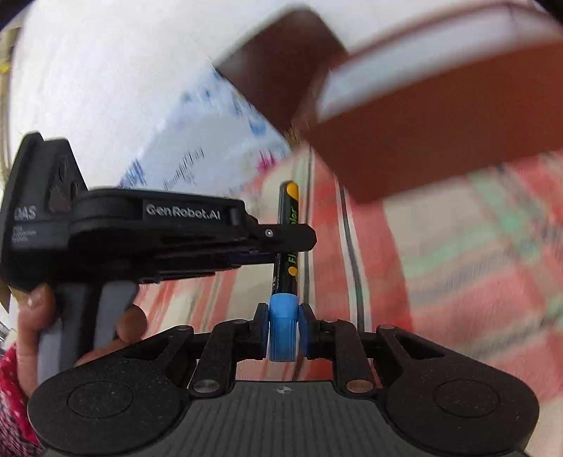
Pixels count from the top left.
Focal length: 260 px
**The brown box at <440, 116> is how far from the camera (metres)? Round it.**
0.14

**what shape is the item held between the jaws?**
It's long and thin, like a stick.

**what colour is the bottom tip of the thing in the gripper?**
The bottom tip is light blue.

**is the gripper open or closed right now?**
Closed on a thin object.

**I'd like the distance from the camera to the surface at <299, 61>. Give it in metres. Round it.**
0.38

